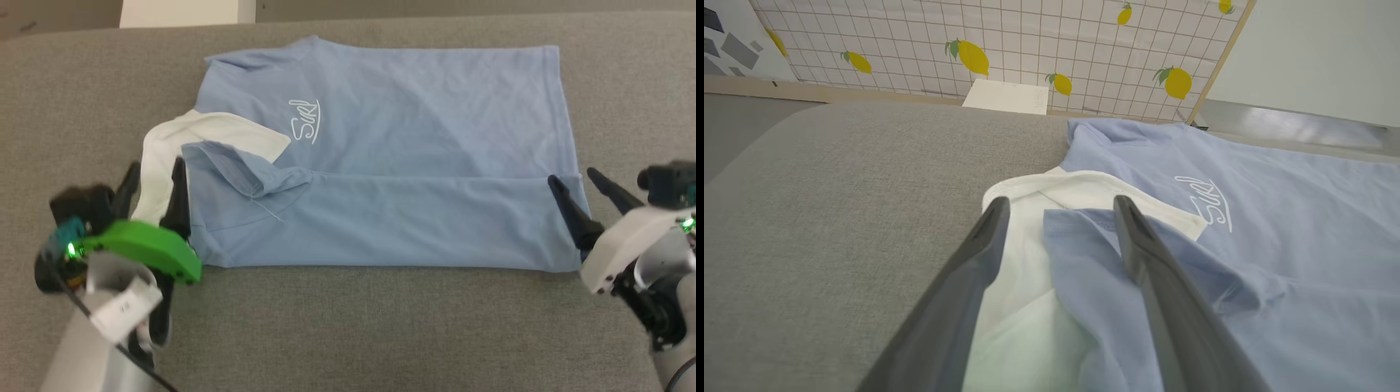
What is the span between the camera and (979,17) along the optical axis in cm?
66.5

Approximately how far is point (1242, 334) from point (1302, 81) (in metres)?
1.178

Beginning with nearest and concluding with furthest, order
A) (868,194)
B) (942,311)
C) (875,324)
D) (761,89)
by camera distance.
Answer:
(942,311), (875,324), (868,194), (761,89)

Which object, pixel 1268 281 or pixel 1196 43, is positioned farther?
pixel 1196 43

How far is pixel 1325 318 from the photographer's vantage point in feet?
0.558

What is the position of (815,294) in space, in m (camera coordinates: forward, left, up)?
(0.156, 0.146, -0.066)

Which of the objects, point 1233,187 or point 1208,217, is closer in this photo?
point 1208,217

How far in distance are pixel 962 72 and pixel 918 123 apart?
0.573 m

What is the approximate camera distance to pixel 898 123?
284 mm

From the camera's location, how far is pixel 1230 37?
2.212 ft

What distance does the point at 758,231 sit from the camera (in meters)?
0.184

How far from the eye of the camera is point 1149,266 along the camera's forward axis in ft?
0.243

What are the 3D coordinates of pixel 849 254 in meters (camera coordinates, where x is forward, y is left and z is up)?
(0.175, 0.137, -0.047)

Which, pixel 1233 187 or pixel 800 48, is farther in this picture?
pixel 800 48

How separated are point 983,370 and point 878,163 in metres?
0.200

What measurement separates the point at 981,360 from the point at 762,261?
0.551 ft

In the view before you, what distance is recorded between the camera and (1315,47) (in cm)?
81.8

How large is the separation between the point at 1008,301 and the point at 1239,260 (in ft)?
0.551

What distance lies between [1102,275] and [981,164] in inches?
5.74

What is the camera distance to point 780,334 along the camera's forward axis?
0.458 feet

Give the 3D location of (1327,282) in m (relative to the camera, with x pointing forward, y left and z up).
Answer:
(0.190, -0.210, -0.073)

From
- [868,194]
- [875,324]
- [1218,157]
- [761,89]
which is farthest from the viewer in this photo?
[761,89]

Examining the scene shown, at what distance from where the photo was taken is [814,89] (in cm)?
84.0
